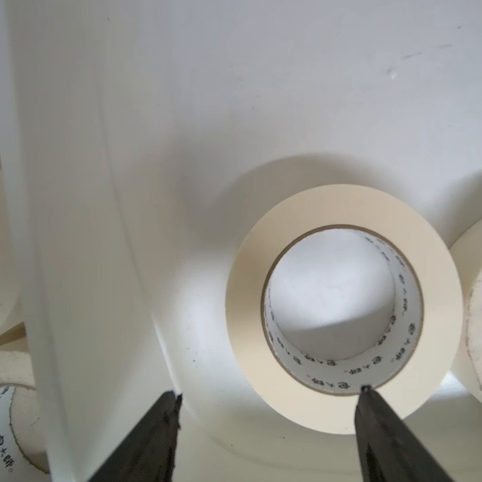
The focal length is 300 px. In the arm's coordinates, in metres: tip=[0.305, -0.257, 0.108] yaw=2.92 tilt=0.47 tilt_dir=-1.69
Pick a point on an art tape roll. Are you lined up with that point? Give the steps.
Art tape roll: pixel (308, 386)
Going straight down, the gripper lands at: (280, 341)
Gap right in the image ≈ 0.014 m
Gap up in the image ≈ -0.019 m
Image right, in the arm's axes = (cos(yaw), sin(yaw)) = (cos(2.92), sin(2.92)) = (-0.976, 0.220)
Image up, in the arm's axes = (-sin(yaw), cos(yaw)) = (-0.220, -0.976)
Move = gap right · image right + gap up · image up = 0.014 · (-0.976, 0.220) + (-0.019) · (-0.220, -0.976) = (-0.009, 0.022) m
Target = tip + move = (0.305, -0.257) + (-0.009, 0.022) = (0.296, -0.235) m
Distance to move = √((-0.009)² + 0.022²) = 0.024 m
Lined up (within 0.02 m)? 0.024 ≥ 0.02, so no
